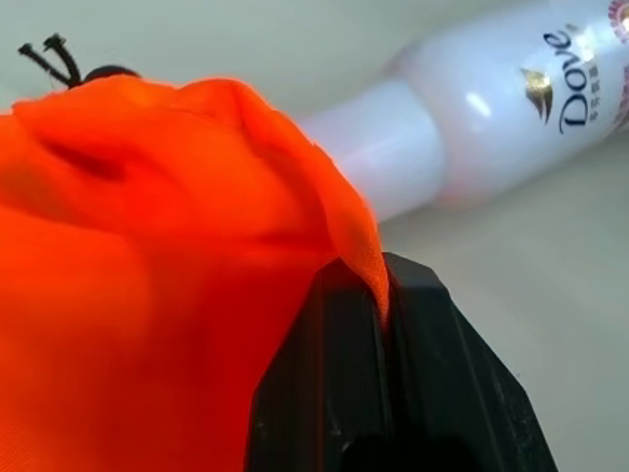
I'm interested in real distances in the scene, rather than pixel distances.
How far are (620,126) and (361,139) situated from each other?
0.280 ft

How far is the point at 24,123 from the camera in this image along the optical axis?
0.435ft

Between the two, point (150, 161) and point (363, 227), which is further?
point (150, 161)

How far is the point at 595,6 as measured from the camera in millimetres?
143

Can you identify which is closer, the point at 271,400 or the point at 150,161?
the point at 271,400

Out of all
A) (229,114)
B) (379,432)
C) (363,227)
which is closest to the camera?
(379,432)

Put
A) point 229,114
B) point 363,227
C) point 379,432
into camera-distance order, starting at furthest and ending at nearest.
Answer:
point 229,114
point 363,227
point 379,432

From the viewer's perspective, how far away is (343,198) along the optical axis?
90mm

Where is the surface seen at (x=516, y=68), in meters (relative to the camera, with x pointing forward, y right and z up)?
(0.135, 0.047, 0.039)

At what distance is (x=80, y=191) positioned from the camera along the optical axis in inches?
5.03

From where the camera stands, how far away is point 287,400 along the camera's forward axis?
6.5cm

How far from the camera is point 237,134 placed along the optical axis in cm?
11.0

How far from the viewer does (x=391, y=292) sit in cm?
7.7

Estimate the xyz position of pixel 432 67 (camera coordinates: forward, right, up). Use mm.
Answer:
(132, 27, 39)

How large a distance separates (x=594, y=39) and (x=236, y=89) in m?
0.090

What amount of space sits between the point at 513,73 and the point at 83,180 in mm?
101

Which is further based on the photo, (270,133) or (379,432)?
(270,133)

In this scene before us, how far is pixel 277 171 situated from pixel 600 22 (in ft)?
0.305

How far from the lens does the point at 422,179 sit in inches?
5.18

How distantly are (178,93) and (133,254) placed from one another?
3.4 cm

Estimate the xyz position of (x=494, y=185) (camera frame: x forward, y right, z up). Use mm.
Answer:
(141, 44, 12)

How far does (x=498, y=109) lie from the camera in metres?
0.132
